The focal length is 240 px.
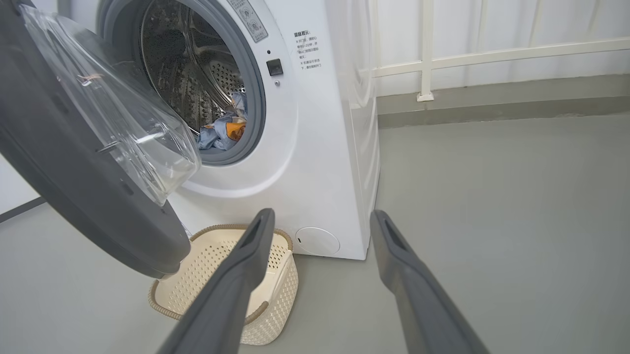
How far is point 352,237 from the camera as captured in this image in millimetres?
483

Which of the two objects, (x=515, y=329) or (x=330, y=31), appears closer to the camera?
(x=330, y=31)

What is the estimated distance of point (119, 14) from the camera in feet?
1.16

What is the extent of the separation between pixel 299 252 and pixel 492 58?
1029mm

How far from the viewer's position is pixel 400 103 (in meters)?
1.04

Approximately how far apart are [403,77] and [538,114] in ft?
1.70

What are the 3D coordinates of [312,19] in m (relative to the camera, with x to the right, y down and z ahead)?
(-0.003, -0.187, 0.283)

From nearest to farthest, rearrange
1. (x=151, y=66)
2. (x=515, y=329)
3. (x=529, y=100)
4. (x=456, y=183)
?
(x=515, y=329), (x=151, y=66), (x=456, y=183), (x=529, y=100)

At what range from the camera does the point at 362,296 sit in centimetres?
47.8

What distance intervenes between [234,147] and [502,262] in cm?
57.4

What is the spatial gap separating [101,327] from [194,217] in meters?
0.34

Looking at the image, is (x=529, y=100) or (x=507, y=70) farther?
(x=507, y=70)

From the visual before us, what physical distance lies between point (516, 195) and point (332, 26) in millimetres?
618

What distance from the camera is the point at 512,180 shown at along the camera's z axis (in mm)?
636

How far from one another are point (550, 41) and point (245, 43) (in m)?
1.15

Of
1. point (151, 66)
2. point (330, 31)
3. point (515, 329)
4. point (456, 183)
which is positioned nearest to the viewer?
point (330, 31)

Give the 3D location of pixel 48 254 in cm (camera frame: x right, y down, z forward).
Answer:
(-107.4, 31.7, 90.3)

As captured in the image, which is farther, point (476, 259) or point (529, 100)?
point (529, 100)

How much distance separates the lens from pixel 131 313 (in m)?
0.57

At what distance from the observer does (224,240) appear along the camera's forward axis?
0.59 metres

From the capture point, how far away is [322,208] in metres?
0.46

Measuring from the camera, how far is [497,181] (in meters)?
0.65

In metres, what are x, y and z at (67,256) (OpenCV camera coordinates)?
(-0.938, 0.306, 0.858)
